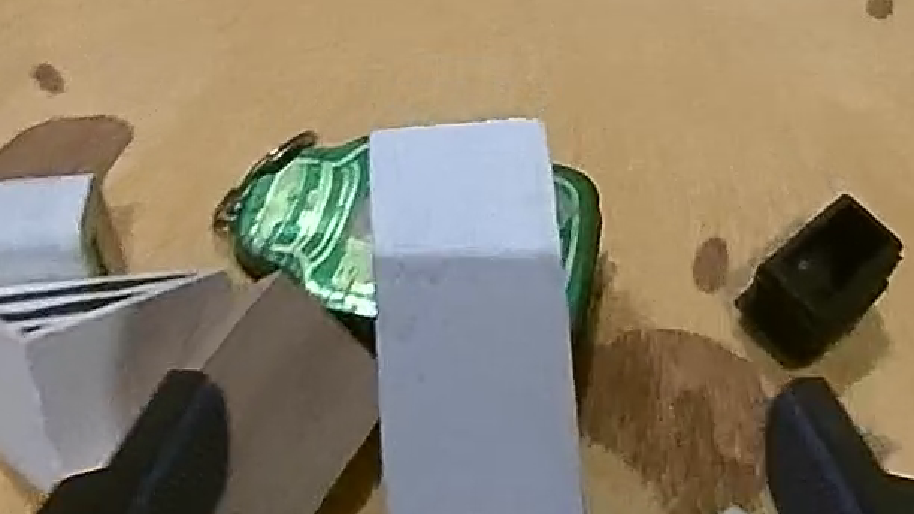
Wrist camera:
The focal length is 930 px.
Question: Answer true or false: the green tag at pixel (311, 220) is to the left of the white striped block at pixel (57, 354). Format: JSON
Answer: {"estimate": "false"}

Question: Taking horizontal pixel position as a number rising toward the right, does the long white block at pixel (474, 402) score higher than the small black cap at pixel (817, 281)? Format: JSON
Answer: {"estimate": "no"}

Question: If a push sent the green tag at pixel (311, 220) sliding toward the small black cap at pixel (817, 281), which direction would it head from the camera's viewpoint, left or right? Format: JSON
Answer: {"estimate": "right"}

